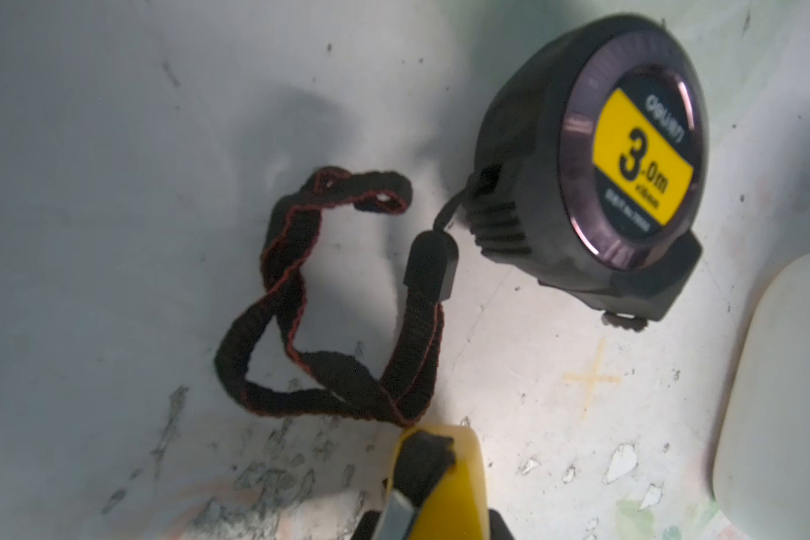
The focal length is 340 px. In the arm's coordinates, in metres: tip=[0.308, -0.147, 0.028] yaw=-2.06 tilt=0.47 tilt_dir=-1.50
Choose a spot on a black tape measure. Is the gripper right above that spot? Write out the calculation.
Black tape measure: at (579, 198)
Going straight down, the gripper lands at: (407, 475)
Offset right in the picture: about 0.026 m
Offset up in the picture: about 0.077 m
Picture right, in the arm's axes = (cos(yaw), sin(yaw)) = (cos(-2.06), sin(-2.06)) = (-0.470, -0.883)
Picture up, in the arm's axes = (-sin(yaw), cos(yaw)) = (0.883, -0.470)
Move = offset right * picture right + offset up * picture up = 0.026 * (-0.470, -0.883) + 0.077 * (0.883, -0.470) = (0.056, -0.059) m
New position = tip + move = (0.308, -0.147) + (0.056, -0.059) = (0.364, -0.206) m
Length of the move = sqrt(0.056^2 + (-0.059)^2) = 0.081 m
Lined up (within 0.02 m)? 0.081 >= 0.02, so no
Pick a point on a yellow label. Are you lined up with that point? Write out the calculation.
Yellow label: at (633, 154)
Going straight down, the gripper lands at: (407, 475)
Offset right in the picture: about 0.040 m
Offset up in the picture: about 0.086 m
Picture right, in the arm's axes = (cos(yaw), sin(yaw)) = (cos(-2.06), sin(-2.06)) = (-0.470, -0.883)
Picture up, in the arm's axes = (-sin(yaw), cos(yaw)) = (0.883, -0.470)
Move = offset right * picture right + offset up * picture up = 0.040 * (-0.470, -0.883) + 0.086 * (0.883, -0.470) = (0.057, -0.076) m
New position = tip + move = (0.308, -0.147) + (0.057, -0.076) = (0.365, -0.223) m
Length of the move = sqrt(0.057^2 + (-0.076)^2) = 0.095 m
Lined up (within 0.02 m)? 0.095 >= 0.02, so no
